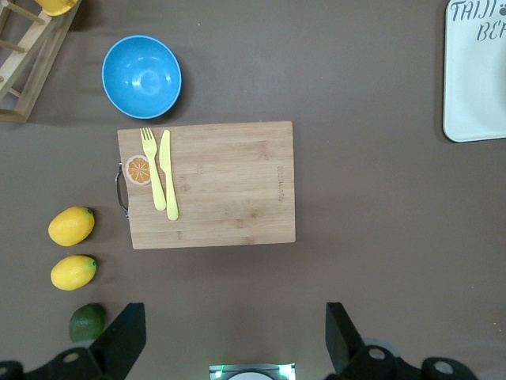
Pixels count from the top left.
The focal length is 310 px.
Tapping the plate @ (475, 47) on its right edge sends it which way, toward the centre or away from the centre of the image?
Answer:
Toward the centre.
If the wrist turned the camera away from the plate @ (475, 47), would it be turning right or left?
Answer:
Left.
